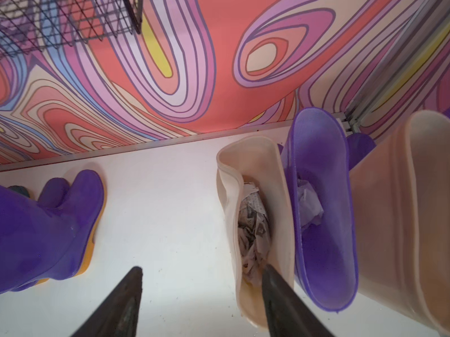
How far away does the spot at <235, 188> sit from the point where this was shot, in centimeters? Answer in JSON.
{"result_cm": 19.4}
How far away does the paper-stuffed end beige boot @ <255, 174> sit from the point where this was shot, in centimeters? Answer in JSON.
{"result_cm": 25.3}
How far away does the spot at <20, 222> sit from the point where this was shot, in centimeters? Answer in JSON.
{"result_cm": 27.1}
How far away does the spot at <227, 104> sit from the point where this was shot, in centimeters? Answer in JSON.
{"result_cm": 48.5}
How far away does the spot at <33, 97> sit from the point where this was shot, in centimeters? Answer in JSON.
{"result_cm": 37.7}
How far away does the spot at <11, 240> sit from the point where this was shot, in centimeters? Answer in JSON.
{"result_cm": 25.6}
